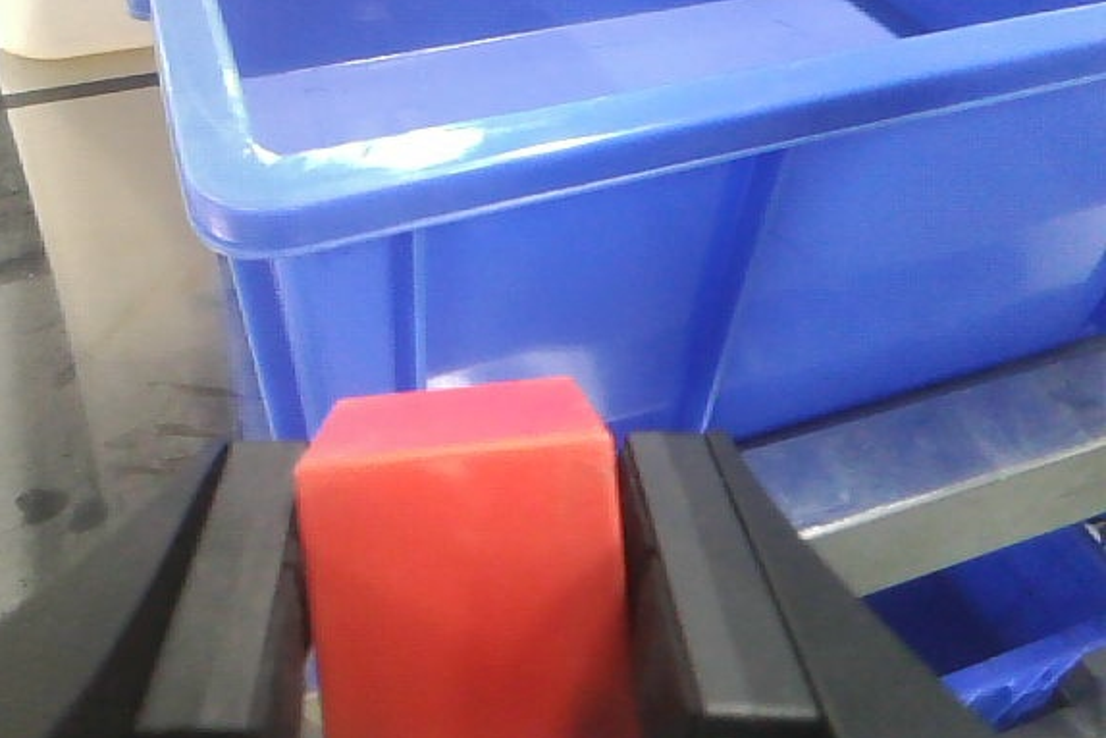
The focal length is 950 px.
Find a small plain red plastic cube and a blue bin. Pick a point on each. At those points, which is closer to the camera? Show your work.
Small plain red plastic cube: at (461, 523), depth ≈ 9.9 cm
Blue bin: at (717, 130), depth ≈ 22.8 cm
Comparison: 9.9 < 22.8
Closer to the camera: small plain red plastic cube
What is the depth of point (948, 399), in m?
0.36
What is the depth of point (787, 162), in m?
0.25
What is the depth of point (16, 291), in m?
0.41
